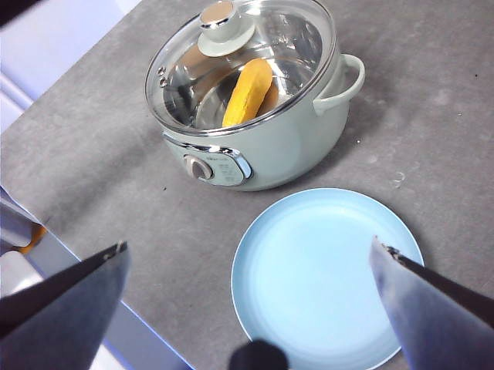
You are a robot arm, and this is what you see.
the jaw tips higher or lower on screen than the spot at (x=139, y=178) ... lower
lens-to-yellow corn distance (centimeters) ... 46.2
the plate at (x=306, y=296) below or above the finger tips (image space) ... below
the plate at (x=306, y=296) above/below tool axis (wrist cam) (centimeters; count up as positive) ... -17.6
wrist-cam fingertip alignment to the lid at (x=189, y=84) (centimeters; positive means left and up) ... +8.8, +2.6
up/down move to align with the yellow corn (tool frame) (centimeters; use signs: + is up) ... +2.8
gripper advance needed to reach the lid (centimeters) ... 38.8
